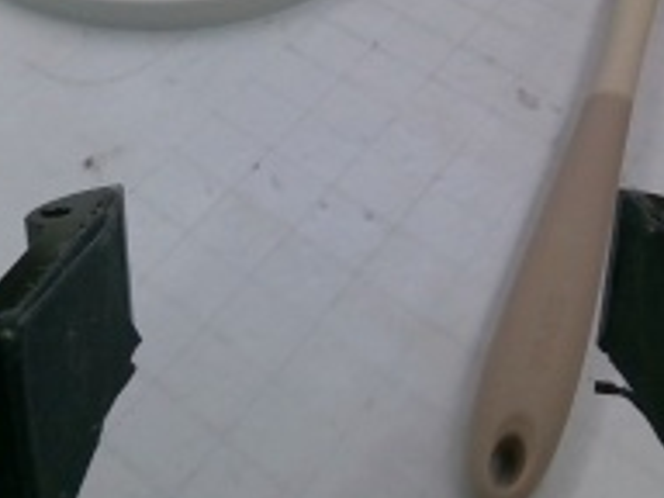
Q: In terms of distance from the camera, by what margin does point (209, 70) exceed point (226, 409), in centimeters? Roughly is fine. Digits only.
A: 6
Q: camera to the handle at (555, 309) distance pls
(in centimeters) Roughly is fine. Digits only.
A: 20
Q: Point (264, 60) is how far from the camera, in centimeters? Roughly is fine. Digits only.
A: 26
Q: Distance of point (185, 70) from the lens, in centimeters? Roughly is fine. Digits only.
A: 26
